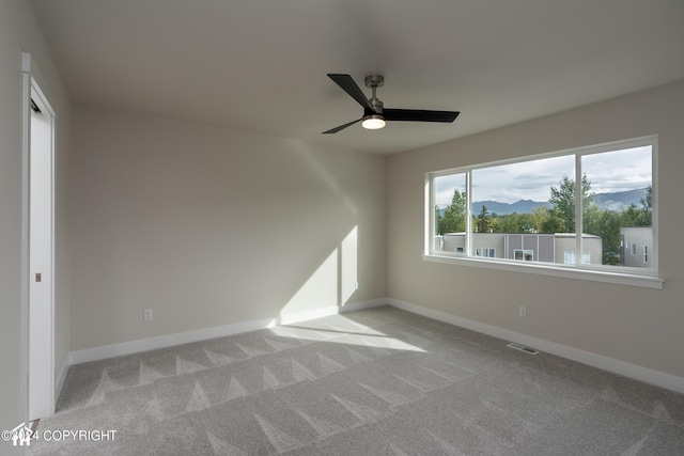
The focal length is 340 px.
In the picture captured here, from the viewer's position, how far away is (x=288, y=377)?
3.03m

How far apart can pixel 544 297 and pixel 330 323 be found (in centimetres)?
260

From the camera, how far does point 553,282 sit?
141 inches

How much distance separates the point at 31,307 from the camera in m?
2.34

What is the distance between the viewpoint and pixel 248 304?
431cm

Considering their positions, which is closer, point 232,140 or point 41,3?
point 41,3

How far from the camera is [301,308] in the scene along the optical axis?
15.7ft

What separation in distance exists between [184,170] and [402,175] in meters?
3.19

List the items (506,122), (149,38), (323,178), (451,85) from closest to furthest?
(149,38)
(451,85)
(506,122)
(323,178)

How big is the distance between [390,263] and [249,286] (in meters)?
2.42

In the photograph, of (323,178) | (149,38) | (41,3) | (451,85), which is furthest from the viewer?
(323,178)

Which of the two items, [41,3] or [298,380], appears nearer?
[41,3]

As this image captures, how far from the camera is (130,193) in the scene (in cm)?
356

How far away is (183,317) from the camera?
3.87 meters

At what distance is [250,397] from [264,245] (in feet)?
6.90

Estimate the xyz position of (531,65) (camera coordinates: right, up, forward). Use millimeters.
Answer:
(1401, 1199, 2502)

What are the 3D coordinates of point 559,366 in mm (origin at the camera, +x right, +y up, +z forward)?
(2080, -1329, 3240)

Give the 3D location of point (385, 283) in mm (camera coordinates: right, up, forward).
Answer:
(733, -941, 5734)

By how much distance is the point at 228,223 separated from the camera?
13.6 feet

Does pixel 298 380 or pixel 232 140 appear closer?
pixel 298 380

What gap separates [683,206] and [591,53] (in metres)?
1.53

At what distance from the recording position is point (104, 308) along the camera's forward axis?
11.2ft

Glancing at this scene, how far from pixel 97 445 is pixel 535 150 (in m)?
4.56
